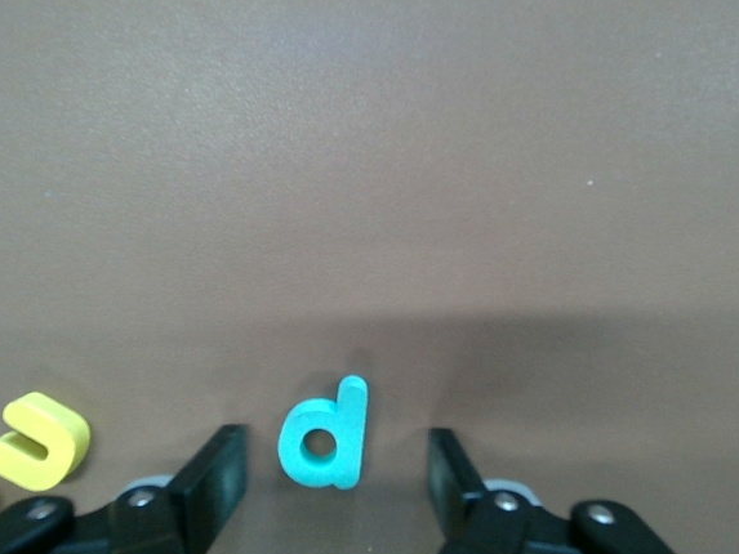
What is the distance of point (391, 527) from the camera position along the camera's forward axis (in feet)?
0.503

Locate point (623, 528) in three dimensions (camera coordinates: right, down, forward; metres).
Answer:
(0.052, 0.051, 0.101)

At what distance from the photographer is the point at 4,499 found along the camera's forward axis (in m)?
0.156

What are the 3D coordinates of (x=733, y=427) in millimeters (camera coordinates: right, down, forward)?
(108, 45, 147)

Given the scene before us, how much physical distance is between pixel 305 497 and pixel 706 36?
177mm

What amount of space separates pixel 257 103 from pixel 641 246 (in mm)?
118

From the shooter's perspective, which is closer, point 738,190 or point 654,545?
point 654,545

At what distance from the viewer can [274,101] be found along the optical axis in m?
0.141

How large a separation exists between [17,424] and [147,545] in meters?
0.080

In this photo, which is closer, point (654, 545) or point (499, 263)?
point (654, 545)

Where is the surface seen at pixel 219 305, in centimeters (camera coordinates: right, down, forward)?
(-4.4, 0.9, 14.7)

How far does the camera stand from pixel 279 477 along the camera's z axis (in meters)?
0.152

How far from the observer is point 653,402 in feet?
0.482

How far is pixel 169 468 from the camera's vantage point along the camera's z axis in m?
0.153

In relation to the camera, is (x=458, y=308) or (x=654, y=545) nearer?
(x=654, y=545)

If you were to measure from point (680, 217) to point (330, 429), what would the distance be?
11.7 cm

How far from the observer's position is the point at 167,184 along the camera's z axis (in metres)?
0.144

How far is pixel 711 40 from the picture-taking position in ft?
0.445

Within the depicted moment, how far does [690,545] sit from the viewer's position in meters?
0.151

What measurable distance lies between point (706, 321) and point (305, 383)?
119 mm

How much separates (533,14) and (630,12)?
0.088 ft
